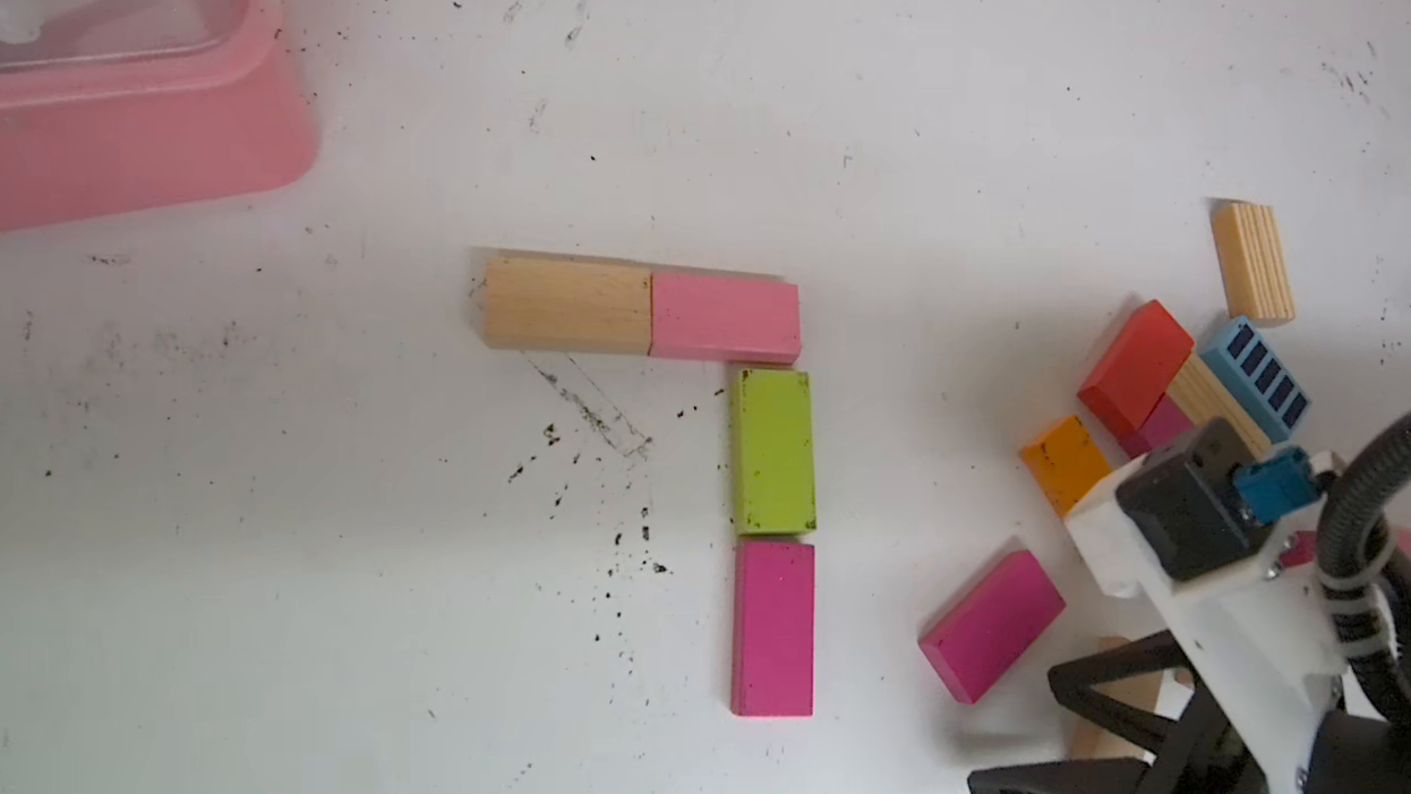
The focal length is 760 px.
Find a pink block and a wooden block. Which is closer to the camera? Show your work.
Pink block: at (1008, 609), depth ≈ 31.8 cm
Wooden block: at (555, 302), depth ≈ 28.0 cm
Comparison: 28.0 < 31.8
Answer: wooden block
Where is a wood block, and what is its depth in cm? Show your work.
Position in the image: (713, 317)
Edges: (652, 313), (799, 322)
Size in pixels = √((799 - 652)² + (322 - 313)²) = 147 px
Physical size ≈ 5.8 cm
Distance = focal length · physical size / size in pixels = 760 · 5.8 / 147 = 30.0 cm
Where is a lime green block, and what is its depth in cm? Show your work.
Position in the image: (775, 449)
Edges: (770, 370), (776, 534)
Size in pixels = √((776 - 770)² + (534 - 370)²) = 164 px
Physical size ≈ 6.0 cm
Distance = focal length · physical size / size in pixels = 760 · 6.0 / 164 = 27.8 cm
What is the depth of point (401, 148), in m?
0.29
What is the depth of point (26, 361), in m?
0.24
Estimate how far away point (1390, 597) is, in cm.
20.3
